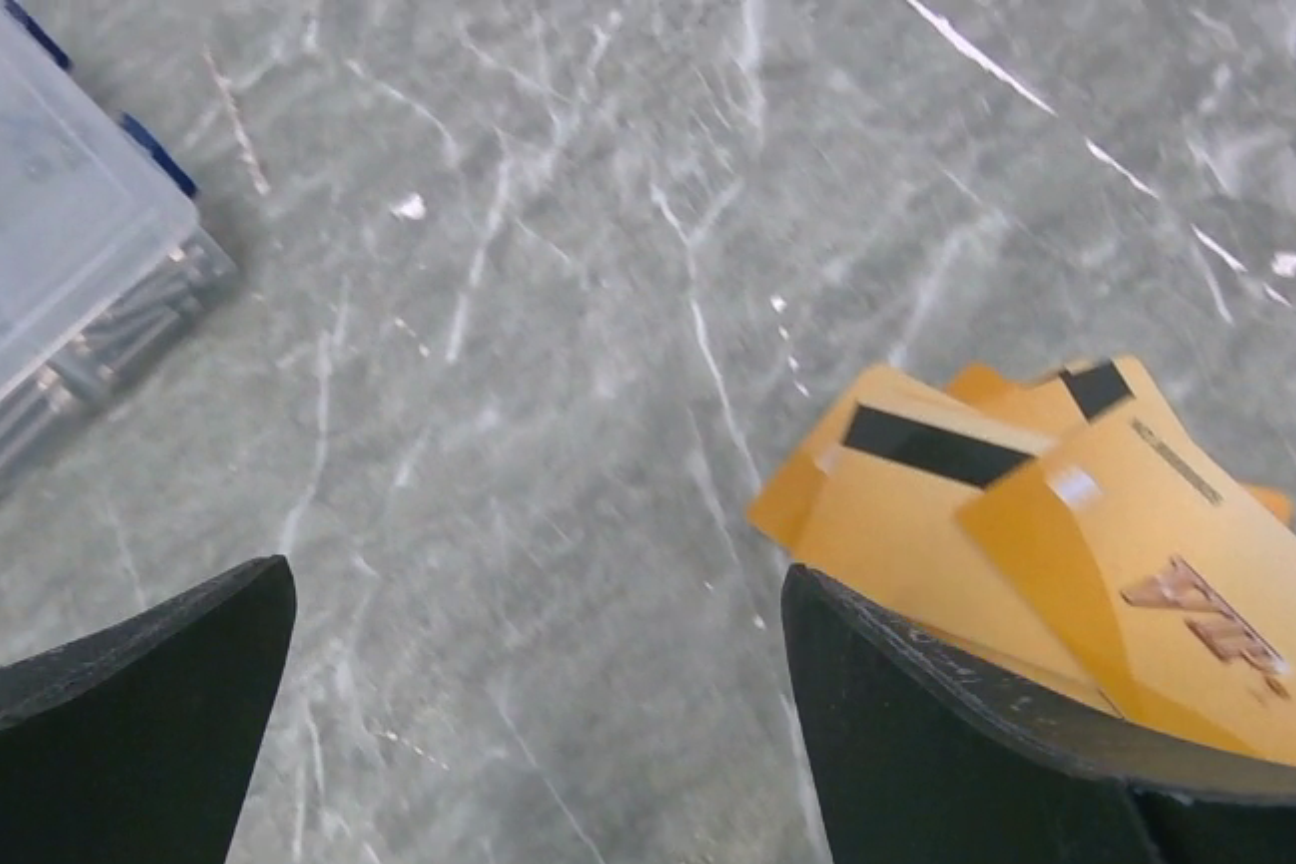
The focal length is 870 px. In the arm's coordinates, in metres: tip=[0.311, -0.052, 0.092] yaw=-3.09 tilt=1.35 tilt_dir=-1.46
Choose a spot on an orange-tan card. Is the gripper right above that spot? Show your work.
Orange-tan card: at (1227, 639)
Going straight down, the gripper lands at: (629, 688)
Gap right in the image ≈ 0.130 m
Gap up in the image ≈ 0.000 m
Image right, in the arm's axes = (cos(yaw), sin(yaw)) = (cos(-3.09), sin(-3.09)) = (-0.999, -0.052)
Image up, in the arm's axes = (-sin(yaw), cos(yaw)) = (0.052, -0.999)
Move = gap right * image right + gap up * image up = 0.130 * (-0.999, -0.052) + 0.000 * (0.052, -0.999) = (-0.130, -0.007) m
New position = tip + move = (0.311, -0.052) + (-0.130, -0.007) = (0.181, -0.059) m
Distance to move = sqrt((-0.130)^2 + (-0.007)^2) = 0.130 m
Lined up (within 0.02 m)? 0.130 >= 0.02, so no
